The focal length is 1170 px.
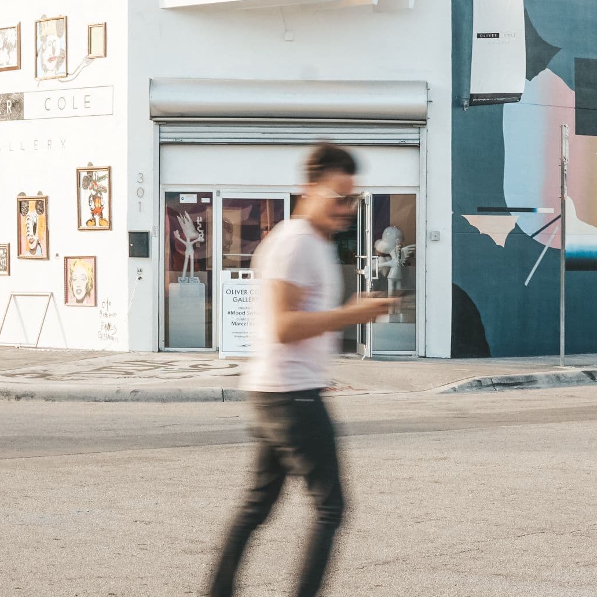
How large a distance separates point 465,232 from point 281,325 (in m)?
14.2

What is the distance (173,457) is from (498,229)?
10084 mm

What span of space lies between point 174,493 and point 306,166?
397 cm

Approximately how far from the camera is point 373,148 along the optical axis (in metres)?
18.0

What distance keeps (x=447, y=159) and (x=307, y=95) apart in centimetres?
236

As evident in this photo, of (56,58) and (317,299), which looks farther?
(56,58)

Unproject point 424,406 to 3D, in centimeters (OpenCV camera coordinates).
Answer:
(144, 124, 1341)

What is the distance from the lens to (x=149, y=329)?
59.0 feet

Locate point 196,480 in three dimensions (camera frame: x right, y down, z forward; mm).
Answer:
(-739, 1315, 8448)

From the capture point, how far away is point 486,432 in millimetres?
11116

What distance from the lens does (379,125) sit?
18.0 meters

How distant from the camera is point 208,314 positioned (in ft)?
59.4

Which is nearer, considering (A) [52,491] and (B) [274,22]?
(A) [52,491]

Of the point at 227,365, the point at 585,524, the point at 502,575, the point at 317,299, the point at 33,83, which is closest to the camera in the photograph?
the point at 317,299

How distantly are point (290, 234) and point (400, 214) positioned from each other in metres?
14.0

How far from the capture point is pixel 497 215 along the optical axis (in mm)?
18409

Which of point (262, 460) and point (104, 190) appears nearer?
point (262, 460)

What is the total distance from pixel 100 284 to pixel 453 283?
18.1 feet

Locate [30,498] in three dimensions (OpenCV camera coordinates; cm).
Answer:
(-177, 132, 774)

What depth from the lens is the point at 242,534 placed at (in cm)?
444

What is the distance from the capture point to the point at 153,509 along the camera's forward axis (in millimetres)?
7450

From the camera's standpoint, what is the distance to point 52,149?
18.9 m

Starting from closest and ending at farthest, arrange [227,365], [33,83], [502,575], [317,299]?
1. [317,299]
2. [502,575]
3. [227,365]
4. [33,83]
